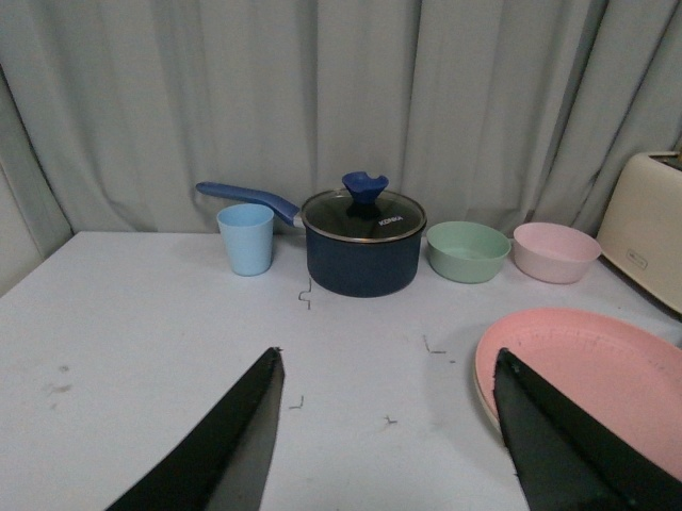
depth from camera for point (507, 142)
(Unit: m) 0.614
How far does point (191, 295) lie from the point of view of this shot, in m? 0.565
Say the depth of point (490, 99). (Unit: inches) 22.7
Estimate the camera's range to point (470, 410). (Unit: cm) 40.7
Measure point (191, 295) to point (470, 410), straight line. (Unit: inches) 14.7
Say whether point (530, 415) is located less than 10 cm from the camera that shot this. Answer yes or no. Yes
